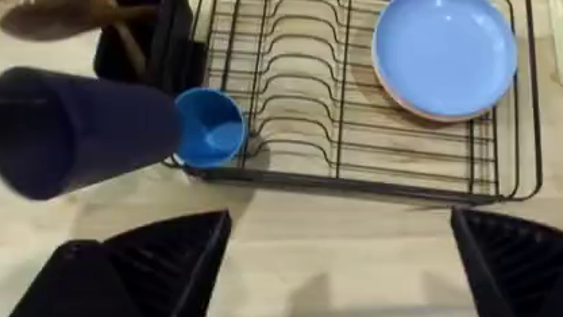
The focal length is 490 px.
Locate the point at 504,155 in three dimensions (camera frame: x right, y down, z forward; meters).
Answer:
(0.276, -0.004, 0.589)

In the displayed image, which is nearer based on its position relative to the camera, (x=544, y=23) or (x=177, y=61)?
(x=177, y=61)

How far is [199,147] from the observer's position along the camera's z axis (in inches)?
21.63

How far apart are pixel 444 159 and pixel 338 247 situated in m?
0.172

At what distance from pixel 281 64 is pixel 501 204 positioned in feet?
1.059

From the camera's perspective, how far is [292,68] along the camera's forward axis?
0.632 m

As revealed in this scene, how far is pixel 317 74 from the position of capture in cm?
62.9

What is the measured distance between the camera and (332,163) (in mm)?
589

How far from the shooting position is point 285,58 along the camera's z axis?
0.636 metres

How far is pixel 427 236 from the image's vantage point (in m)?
0.561

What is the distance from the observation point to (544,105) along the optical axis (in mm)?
614

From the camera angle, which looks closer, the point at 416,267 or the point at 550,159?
the point at 416,267

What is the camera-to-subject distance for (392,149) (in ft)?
1.952

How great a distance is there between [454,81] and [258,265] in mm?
318

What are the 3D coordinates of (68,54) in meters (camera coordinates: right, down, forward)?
(-0.260, -0.128, 0.642)

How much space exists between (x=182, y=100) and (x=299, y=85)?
0.602ft

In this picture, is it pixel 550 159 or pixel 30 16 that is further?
pixel 550 159
